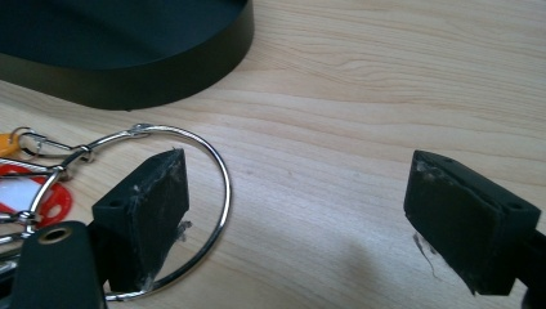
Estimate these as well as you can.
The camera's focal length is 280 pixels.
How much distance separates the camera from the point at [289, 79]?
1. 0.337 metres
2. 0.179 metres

2

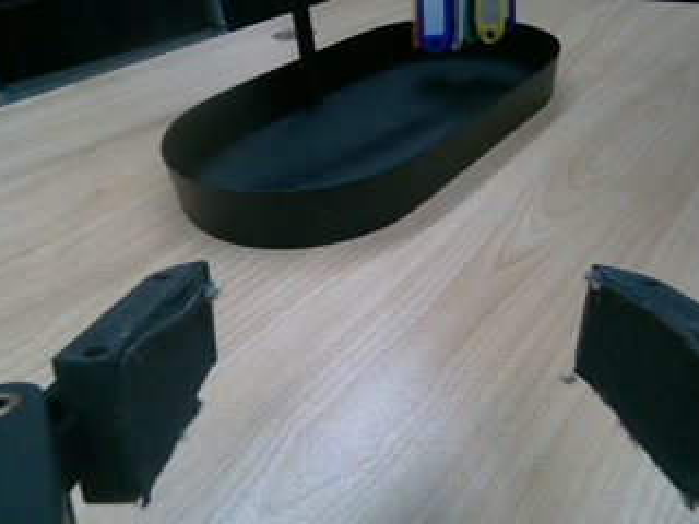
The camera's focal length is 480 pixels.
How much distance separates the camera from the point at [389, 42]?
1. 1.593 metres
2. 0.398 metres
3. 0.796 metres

2

